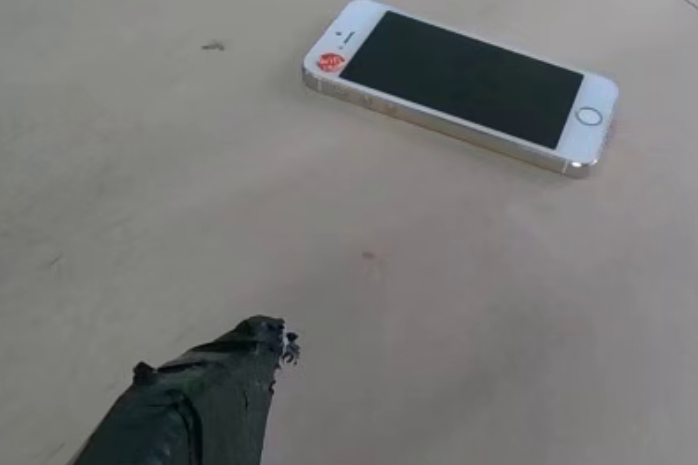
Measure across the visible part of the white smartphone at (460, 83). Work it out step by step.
Real size ≈ 11.0 cm
Endpoints: (322, 38), (606, 132)
Size in pixels = sqrt((606 - 322)^2 + (132 - 38)^2) = 299 px
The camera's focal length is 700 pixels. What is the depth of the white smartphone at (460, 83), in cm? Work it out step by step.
Depth = focal length * real size / size in pixels = 700 * 11.0 / 299 = 25.8 cm
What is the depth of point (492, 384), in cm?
19.2
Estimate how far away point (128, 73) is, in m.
0.25
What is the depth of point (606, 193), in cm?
23.4
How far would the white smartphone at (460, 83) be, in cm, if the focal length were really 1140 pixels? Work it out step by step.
Depth = focal length * real size / size in pixels = 1140 * 11.0 / 299 = 41.9 cm
